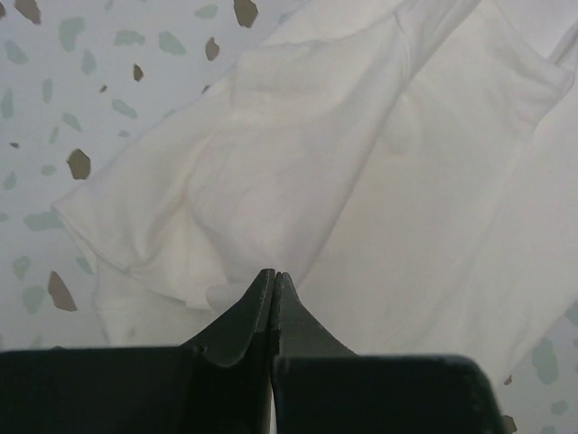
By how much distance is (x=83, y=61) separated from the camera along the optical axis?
0.710 ft

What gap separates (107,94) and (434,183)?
0.21 m

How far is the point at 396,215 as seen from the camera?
0.709 ft

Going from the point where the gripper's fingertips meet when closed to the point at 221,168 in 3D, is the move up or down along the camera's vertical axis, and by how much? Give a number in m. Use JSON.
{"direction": "up", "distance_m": 0.055}

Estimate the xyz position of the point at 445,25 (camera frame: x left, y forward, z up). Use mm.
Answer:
(-94, 216, 120)

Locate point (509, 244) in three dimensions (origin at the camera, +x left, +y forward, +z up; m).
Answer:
(-0.133, 0.216, -0.015)

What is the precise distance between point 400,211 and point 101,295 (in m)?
0.19

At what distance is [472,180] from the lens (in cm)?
21.6

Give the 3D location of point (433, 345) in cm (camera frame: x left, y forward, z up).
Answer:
(-8.5, 21.6, -7.8)

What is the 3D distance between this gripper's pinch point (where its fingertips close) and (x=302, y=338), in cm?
7.0

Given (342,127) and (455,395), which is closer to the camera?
(455,395)

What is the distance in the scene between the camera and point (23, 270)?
0.706ft

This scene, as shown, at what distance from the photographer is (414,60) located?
21.3cm

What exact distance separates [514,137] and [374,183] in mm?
92

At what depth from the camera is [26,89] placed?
216mm

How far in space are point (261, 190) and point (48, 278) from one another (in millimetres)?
143

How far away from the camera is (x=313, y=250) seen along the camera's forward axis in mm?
211

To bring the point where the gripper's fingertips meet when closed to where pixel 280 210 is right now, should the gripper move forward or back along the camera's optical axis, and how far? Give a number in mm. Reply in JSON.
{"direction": "forward", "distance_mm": 60}

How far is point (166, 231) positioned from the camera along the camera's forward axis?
0.690 feet

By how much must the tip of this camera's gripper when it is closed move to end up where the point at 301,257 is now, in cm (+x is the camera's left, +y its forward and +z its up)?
(-1.2, 6.0, 0.2)

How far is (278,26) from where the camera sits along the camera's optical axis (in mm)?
217

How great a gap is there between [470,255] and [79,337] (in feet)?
0.81

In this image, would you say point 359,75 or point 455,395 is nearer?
point 455,395

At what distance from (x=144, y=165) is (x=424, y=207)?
0.561ft

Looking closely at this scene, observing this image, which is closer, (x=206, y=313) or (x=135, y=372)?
(x=135, y=372)
